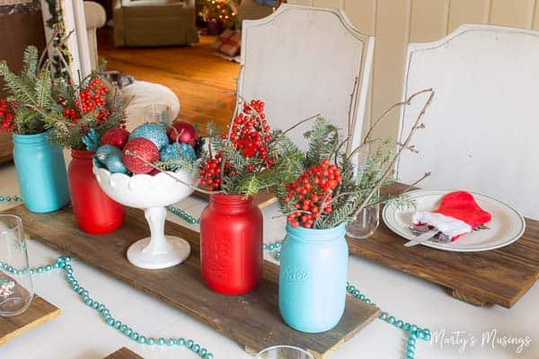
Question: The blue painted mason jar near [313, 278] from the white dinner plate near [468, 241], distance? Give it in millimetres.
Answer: 361 mm.

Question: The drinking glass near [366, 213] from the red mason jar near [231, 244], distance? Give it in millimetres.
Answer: 299 mm.

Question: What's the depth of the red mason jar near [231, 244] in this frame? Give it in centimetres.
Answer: 155.3 cm.

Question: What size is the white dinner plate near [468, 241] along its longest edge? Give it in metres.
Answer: 0.250 m.

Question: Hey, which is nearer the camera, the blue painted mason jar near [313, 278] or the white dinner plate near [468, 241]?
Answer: The blue painted mason jar.

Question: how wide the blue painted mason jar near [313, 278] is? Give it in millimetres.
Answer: 98 mm.

